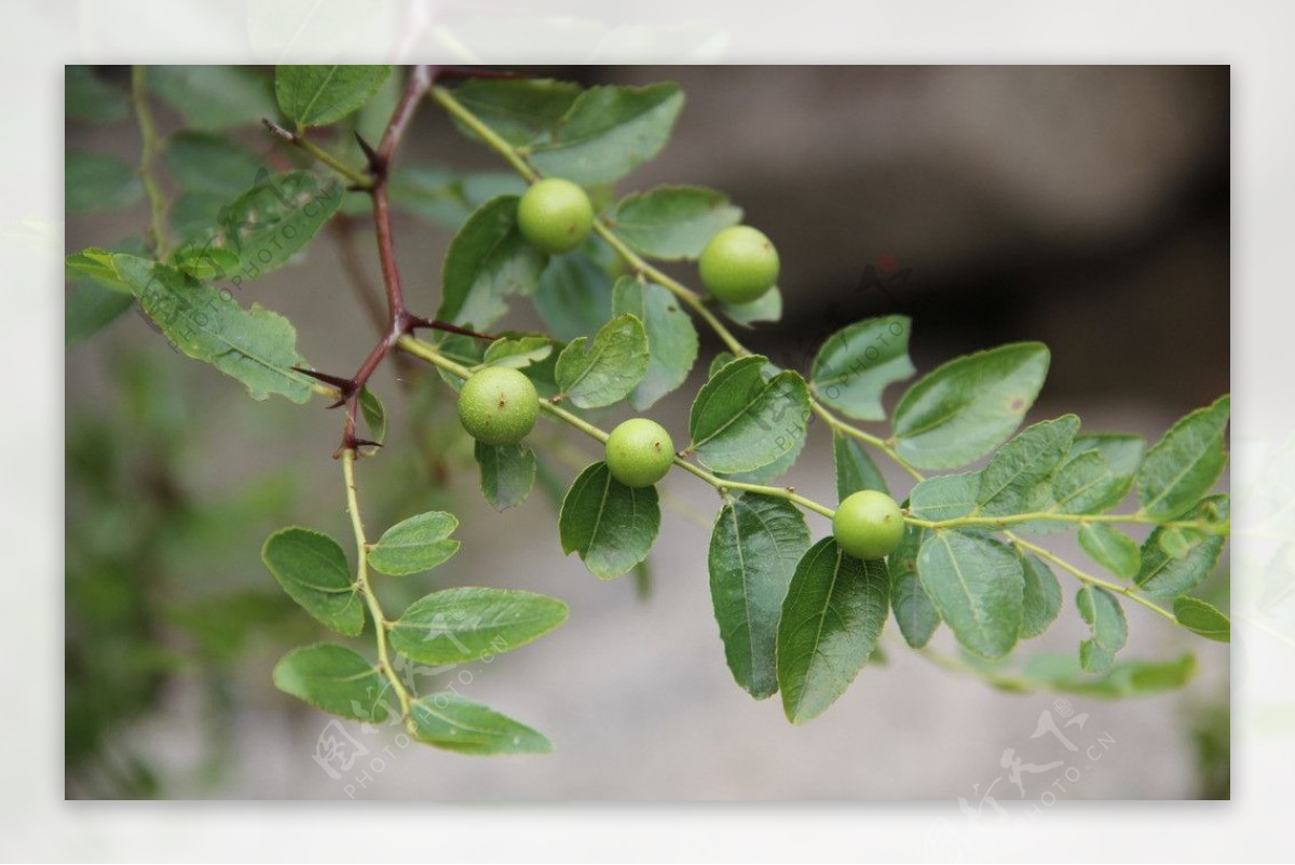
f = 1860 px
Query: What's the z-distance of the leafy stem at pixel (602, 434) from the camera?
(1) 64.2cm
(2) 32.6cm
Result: (2)
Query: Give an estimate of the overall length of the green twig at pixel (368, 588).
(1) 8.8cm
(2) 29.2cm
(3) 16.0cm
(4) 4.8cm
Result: (4)
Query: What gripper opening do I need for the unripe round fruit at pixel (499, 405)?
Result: 1.4cm
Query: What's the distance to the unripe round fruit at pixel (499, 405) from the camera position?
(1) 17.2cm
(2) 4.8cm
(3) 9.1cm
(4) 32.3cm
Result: (4)
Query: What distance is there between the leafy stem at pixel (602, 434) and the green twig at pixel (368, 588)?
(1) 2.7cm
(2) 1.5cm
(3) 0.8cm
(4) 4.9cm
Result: (4)
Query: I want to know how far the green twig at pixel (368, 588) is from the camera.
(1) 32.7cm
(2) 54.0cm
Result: (1)
